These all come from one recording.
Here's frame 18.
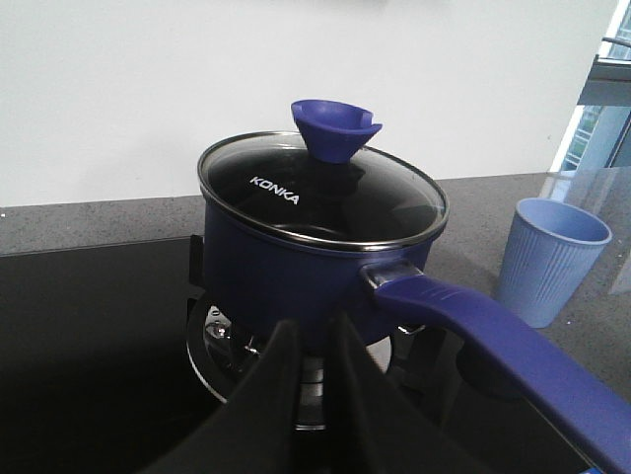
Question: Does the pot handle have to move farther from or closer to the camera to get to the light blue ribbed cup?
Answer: farther

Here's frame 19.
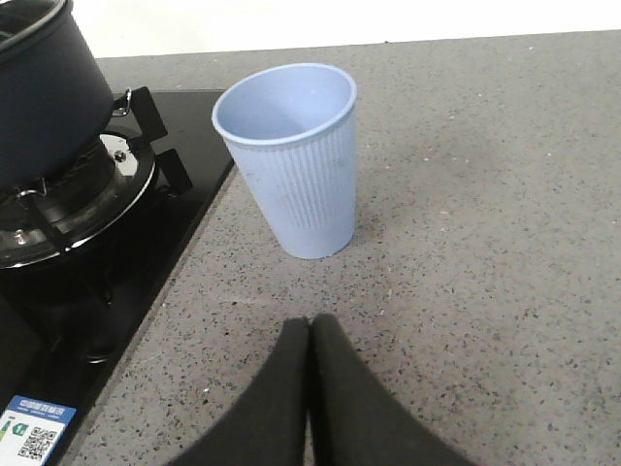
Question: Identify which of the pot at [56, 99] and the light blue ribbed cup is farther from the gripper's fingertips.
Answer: the pot

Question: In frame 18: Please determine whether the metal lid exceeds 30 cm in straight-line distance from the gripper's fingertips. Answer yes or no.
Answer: no

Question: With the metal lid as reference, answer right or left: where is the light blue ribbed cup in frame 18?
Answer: right

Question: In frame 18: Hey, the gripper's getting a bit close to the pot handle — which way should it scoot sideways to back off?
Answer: left

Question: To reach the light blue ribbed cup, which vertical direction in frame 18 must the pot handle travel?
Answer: up

